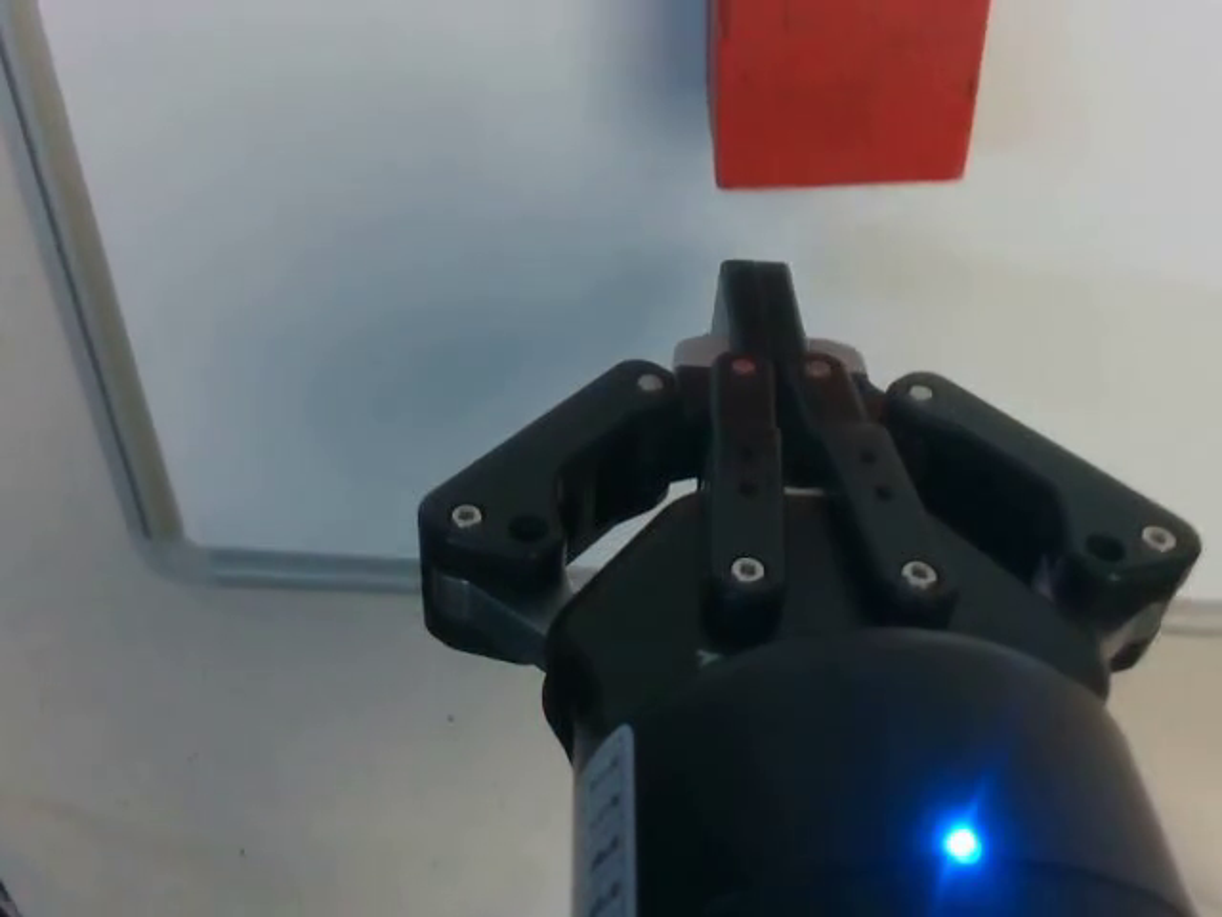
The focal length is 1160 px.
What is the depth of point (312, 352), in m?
0.328
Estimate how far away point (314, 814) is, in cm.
50.9
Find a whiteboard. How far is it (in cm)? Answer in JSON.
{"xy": [380, 232], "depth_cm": 30.1}
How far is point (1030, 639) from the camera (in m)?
0.137
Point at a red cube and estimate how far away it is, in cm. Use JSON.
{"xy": [846, 90], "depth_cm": 22.1}
